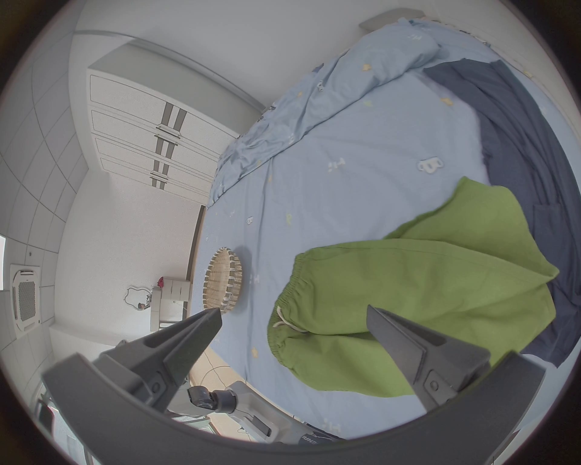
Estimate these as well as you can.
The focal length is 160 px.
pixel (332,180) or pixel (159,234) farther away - pixel (159,234)
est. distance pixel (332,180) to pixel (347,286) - 263 millimetres
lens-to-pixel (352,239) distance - 310 millimetres
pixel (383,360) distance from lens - 163 millimetres
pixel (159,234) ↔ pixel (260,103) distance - 2808 millimetres
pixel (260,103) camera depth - 1275 millimetres
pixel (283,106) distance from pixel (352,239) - 686 millimetres
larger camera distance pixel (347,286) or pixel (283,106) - pixel (283,106)
